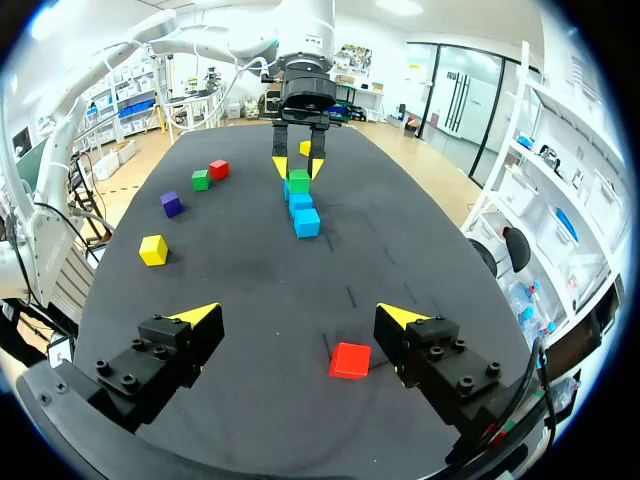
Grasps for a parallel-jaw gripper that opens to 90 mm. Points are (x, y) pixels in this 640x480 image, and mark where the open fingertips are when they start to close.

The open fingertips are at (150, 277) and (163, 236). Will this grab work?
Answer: Yes

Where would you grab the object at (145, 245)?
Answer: [[140, 258], [173, 252]]

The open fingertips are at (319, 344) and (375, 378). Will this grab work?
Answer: Yes

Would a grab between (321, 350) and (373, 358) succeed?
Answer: Yes

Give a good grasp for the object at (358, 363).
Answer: [[320, 360], [371, 366]]

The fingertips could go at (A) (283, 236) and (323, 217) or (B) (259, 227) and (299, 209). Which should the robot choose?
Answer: A

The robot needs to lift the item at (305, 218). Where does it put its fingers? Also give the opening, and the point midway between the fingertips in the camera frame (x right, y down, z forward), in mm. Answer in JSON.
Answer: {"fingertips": [[287, 229], [322, 225]], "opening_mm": 53, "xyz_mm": [-2, -8, 311]}

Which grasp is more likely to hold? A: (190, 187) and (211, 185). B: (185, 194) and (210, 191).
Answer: A

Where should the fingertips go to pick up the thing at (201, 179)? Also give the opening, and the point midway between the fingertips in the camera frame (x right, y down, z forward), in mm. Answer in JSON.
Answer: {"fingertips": [[189, 185], [214, 182]], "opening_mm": 52, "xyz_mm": [-208, -98, 376]}

